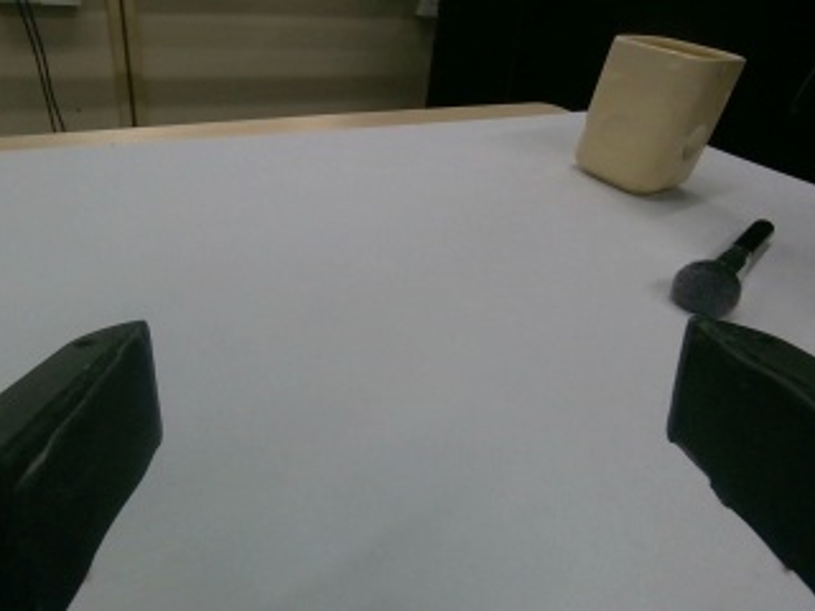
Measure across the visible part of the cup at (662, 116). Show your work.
Real span ≈ 9.7 cm
Endpoints: (594, 94), (710, 132)
Span in the image = √((710 − 594)² + (132 − 94)²) = 122 px
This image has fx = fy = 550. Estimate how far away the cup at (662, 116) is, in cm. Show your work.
Distance from the camera = focal length × real span ÷ span in the image = 550 × 9.7 ÷ 122 = 43.7 cm
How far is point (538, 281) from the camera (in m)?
0.322
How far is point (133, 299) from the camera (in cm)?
26.1
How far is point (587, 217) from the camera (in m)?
0.406
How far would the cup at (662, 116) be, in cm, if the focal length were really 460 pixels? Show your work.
Distance from the camera = focal length × real span ÷ span in the image = 460 × 9.7 ÷ 122 = 36.6 cm
